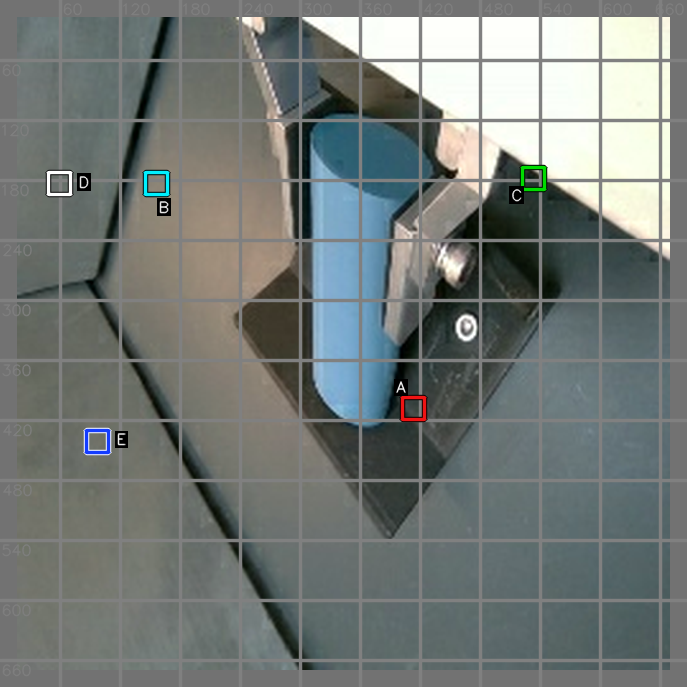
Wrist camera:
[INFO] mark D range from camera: 317 millimeters
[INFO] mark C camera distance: 170 millimeters
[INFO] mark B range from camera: 305 millimeters
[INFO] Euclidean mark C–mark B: 264 millimeters
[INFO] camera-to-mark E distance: 308 millimeters
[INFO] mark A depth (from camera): 200 millimeters
